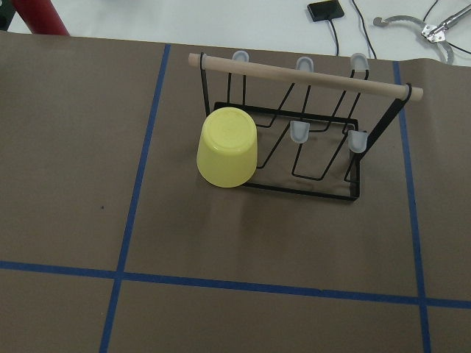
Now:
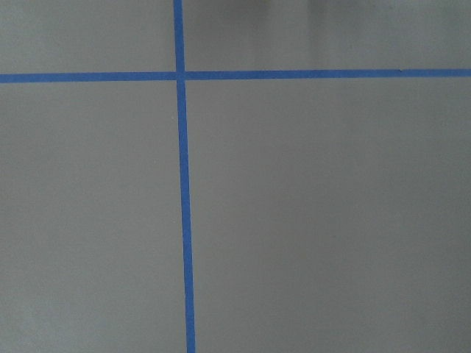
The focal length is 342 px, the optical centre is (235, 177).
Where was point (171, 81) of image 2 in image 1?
[109, 279]
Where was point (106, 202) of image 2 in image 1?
out of view
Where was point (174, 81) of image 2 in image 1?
[112, 280]
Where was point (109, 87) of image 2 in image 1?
[56, 279]
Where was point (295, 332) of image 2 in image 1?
out of view
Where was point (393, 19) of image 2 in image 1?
[315, 242]
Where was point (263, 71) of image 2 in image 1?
[192, 279]
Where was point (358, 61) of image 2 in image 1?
[280, 278]
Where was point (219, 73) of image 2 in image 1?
[153, 276]
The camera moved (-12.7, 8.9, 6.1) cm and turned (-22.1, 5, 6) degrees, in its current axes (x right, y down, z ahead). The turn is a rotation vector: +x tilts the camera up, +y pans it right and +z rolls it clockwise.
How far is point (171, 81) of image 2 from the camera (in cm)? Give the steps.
Same point in image 1: (109, 279)
Lens distortion: small
Without the rotation = (109, 279) rotated by (22.1, -5, -6) degrees = (85, 159)
Shift in x = 85 - 171 = -86 px
Pixels from centre = 85 - 235 = -150 px
Depth = (focal length * move right - pixels from centre * move ahead) / shift = (342 * (-12.7) - (-150) * 6.1) / (-86) = (-4343.4 - (-915)) / (-86) = -3428.4 / (-86) = 39.9 cm
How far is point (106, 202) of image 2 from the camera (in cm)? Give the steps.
Same point in image 1: out of view, so can't triangulate
Depth: about 39.3 cm
